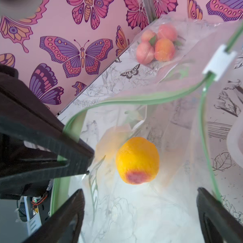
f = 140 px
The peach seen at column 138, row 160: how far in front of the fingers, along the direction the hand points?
In the gripper's forward direction, the gap from the tips to the peach seen at column 138, row 160 measures 103 millimetres.
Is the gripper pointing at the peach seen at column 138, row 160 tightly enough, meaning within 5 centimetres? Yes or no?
No.
